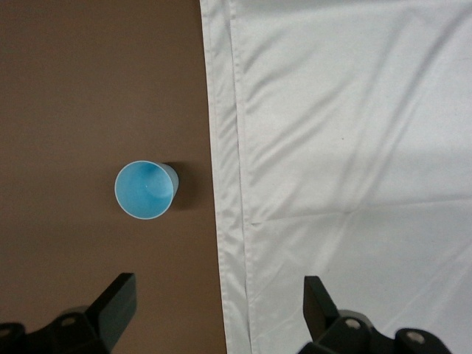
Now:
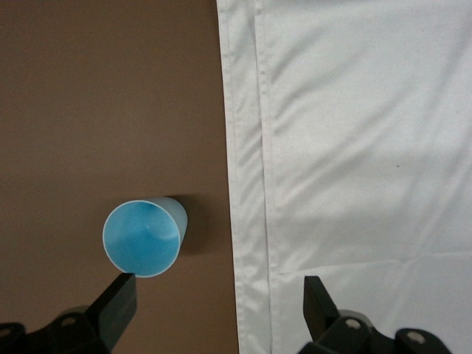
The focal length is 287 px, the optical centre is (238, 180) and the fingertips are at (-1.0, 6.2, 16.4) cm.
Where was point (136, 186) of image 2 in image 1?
[138, 154]
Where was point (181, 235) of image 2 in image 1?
[174, 191]
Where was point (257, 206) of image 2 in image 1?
[233, 171]
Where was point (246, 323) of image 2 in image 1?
[226, 264]
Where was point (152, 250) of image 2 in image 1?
[151, 203]
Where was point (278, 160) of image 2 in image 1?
[249, 134]
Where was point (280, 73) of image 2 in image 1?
[251, 65]
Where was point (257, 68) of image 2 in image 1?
[233, 61]
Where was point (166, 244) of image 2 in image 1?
[161, 200]
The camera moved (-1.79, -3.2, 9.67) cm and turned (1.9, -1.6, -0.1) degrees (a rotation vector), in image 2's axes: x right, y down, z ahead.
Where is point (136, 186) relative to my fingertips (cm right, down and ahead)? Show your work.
Match in image 1: (138, 154)
Lens distortion: small
Without the rotation = (138, 154) rotated by (-1.9, 1.6, 0.1) degrees = (147, 164)
Shift in y = 164 - 186 = -22 px
Pixels from centre = 164 - 180 = -16 px
Depth = (focal length * move down - pixels from centre * move ahead) / shift = (287 * (-3.2) - (-16) * 9.67) / (-22) = (-918.4 - (-154.72)) / (-22) = -763.68 / (-22) = 34.7 cm
Right of the camera = (x - centre x) * depth / focal length = (136 - 238) * 34.7 / 287 = -12.3 cm
Down from the camera = (y - centre y) * depth / focal length = (186 - 180) * 34.7 / 287 = 0.7 cm
From the fingertips = (right, down, depth) - fingertips = (-12.3, 0.7, 34.7) - (-1.0, 6.2, 16.4) = (-11.3, -5.5, 18.3) cm
If I closed now, would that point be between the fingertips? no
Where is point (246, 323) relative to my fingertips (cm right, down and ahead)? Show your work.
Match in image 1: (226, 264)
Lens distortion: small
Without the rotation = (226, 264) rotated by (-1.9, 1.6, 0.1) degrees = (234, 274)
Shift in y = 274 - 323 = -49 px
Pixels from centre = 274 - 180 = 94 px
Depth = (focal length * move down - pixels from centre * move ahead) / shift = (287 * (-3.2) - 94 * 9.67) / (-49) = (-918.4 - 908.98) / (-49) = -1827.38 / (-49) = 37.3 cm
Right of the camera ≈ 1.1 cm
Down from the camera ≈ 18.8 cm
From the fingertips = (right, down, depth) - fingertips = (1.1, 18.8, 37.3) - (-1.0, 6.2, 16.4) = (2.1, 12.6, 20.9) cm
If I closed now, would that point be between the fingertips? no
